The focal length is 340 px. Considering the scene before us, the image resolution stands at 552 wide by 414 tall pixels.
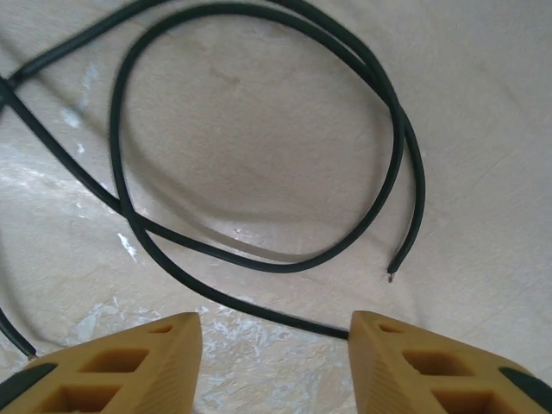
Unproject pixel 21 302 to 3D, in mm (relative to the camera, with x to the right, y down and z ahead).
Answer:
(-88, 34, 118)

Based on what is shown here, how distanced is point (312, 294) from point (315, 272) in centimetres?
1.0

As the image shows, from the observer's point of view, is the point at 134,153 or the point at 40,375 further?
the point at 134,153

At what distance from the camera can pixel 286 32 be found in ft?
0.32

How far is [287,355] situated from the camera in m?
0.14

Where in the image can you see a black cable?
[276, 269]

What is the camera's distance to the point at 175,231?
11.6 cm

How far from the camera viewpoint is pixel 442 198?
0.412ft

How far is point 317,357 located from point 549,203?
0.11 meters

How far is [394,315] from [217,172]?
9.7cm

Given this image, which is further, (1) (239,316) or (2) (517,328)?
(2) (517,328)

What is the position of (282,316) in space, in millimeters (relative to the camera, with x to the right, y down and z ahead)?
(3, 45, 136)

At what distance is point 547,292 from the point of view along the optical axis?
0.499 feet

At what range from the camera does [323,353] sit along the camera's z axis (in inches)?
5.77

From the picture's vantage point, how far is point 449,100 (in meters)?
0.11

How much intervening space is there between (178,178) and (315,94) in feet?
0.17

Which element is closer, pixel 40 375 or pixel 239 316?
pixel 40 375

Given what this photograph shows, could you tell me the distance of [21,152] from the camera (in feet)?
0.33
